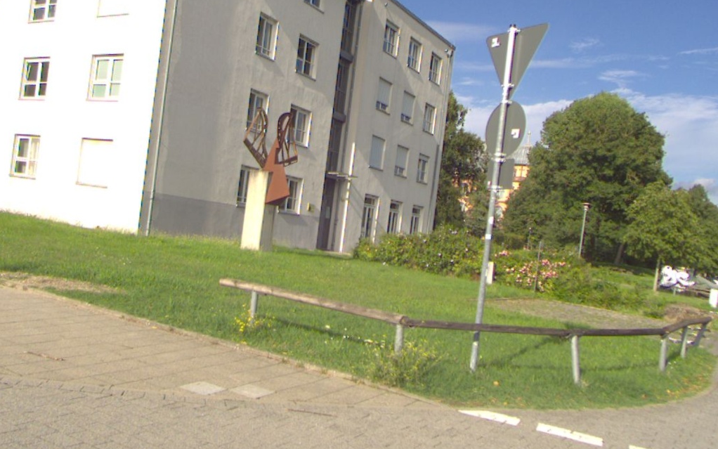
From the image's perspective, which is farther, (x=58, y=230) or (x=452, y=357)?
(x=58, y=230)

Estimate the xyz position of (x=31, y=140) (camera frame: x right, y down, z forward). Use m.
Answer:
(-11.70, -2.91, 23.62)

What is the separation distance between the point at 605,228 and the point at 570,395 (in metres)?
66.8

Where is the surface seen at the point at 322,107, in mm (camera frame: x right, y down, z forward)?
(-1593, -4757, 29218)

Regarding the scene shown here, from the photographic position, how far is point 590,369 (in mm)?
9285

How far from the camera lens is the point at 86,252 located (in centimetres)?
1432

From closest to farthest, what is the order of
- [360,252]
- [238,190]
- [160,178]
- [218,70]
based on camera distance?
[160,178] < [218,70] < [238,190] < [360,252]

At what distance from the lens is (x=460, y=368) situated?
25.2 feet

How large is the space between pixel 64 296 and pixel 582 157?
68431mm

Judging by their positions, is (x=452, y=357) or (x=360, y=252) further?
(x=360, y=252)

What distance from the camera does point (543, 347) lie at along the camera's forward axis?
10.5 m

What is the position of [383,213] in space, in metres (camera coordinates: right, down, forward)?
(1.15, -0.52, 35.37)

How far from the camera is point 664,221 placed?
3802 centimetres

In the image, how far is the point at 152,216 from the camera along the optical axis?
2089 centimetres

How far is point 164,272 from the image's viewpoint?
1241cm

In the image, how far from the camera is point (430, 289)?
18777 millimetres

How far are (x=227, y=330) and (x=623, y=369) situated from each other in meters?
5.40

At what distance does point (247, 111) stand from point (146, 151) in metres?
5.10

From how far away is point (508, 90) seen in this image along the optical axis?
25.0ft

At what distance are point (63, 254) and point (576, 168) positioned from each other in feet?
212

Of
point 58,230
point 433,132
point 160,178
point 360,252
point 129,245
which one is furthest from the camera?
point 433,132

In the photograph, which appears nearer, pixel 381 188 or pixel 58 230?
pixel 58 230

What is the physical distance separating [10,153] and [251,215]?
10024 mm
